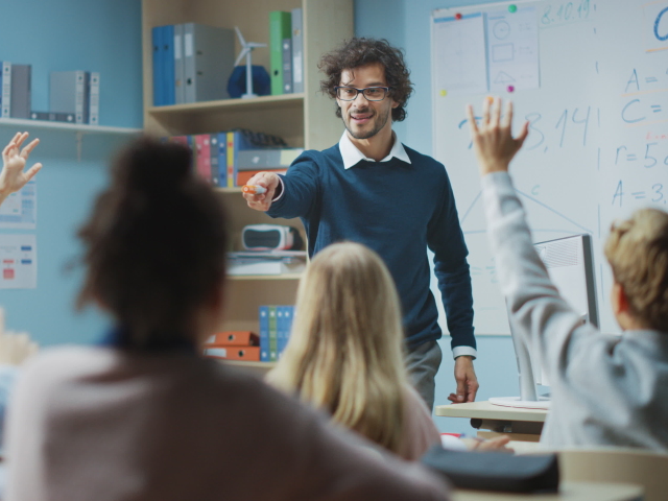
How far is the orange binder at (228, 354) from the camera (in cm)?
436.7
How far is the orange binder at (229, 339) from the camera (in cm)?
441.0
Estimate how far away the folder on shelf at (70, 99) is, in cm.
428.5
